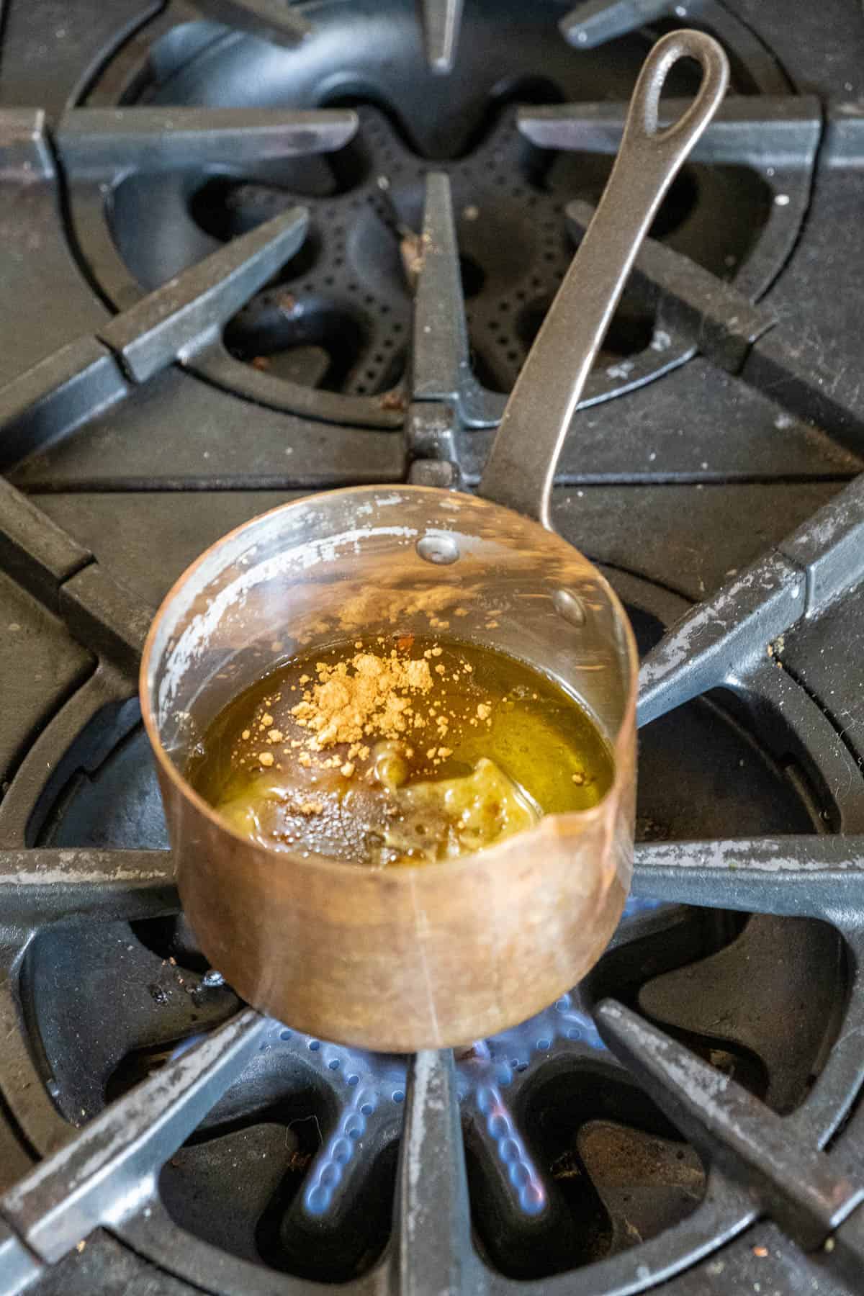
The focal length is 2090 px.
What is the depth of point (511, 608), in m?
0.557
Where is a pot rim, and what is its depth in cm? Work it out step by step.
Pixel: (333, 863)
Edge pixels: (142, 665), (628, 735)
Size in the image = √((628 - 142)² + (735 - 665)²) = 491 px
Real size ≈ 10.6 cm
Depth = focal length · real size / size in the image = 2090 · 10.6 / 491 = 45.1 cm
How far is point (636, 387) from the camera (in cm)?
64.5
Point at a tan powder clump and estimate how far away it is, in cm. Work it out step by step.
Pixel: (361, 699)
Edge pixels: (298, 722), (430, 673)
Size in the image = √((430 - 298)² + (722 - 673)²) = 141 px
Real size ≈ 3.7 cm
Depth = focal length · real size / size in the image = 2090 · 3.7 / 141 = 54.8 cm
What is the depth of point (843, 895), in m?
0.525
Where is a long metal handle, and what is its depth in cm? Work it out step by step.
Pixel: (600, 275)
Edge pixels: (502, 500), (701, 34)
Size in the image = √((701 - 502)² + (500 - 34)²) = 507 px
Real size ≈ 13.2 cm
Depth = focal length · real size / size in the image = 2090 · 13.2 / 507 = 54.4 cm
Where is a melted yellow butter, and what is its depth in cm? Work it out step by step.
Pixel: (410, 772)
Edge pixels: (192, 780), (604, 745)
Size in the image = √((604 - 192)² + (780 - 745)²) = 413 px
Real size ≈ 10.5 cm
Depth = focal length · real size / size in the image = 2090 · 10.5 / 413 = 53.1 cm
